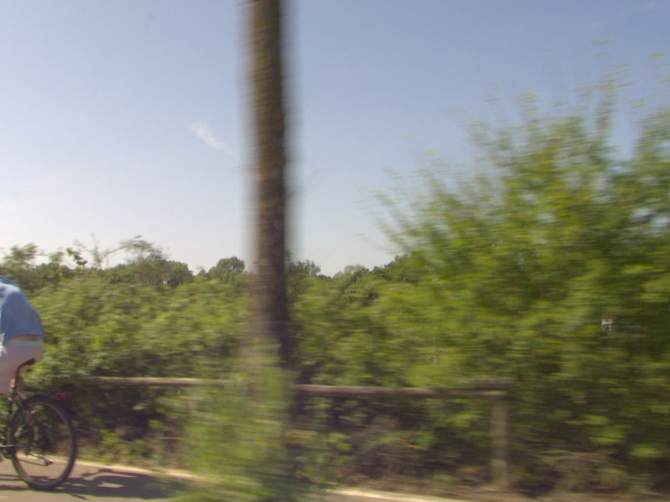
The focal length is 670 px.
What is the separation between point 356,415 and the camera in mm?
5470

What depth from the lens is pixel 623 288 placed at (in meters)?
5.17

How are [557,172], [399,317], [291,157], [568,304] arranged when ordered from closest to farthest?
[291,157], [568,304], [557,172], [399,317]

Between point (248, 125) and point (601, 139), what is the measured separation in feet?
11.0

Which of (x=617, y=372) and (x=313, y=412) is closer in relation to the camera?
(x=617, y=372)

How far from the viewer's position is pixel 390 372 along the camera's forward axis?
17.3 feet

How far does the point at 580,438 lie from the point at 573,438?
16.2 inches

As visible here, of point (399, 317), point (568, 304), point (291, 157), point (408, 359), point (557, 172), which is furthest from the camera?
point (408, 359)

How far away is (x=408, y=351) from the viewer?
21.6 ft

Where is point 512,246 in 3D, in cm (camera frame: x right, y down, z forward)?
(129, -2, 536)

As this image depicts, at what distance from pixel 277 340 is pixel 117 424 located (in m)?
4.21

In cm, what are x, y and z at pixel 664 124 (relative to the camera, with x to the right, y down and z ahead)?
(210, -77, 497)

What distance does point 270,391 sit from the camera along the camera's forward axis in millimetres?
2280

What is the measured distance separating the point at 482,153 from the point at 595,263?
126 cm

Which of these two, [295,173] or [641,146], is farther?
[641,146]

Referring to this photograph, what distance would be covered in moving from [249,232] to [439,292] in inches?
122

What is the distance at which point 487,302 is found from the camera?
547 centimetres

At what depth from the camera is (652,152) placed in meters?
5.33

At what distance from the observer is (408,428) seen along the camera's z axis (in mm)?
5568

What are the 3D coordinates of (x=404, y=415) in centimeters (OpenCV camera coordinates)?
(56, 130, 559)

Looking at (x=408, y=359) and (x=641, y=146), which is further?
(x=408, y=359)

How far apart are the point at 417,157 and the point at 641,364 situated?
2325 millimetres

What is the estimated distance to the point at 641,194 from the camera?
4972 millimetres
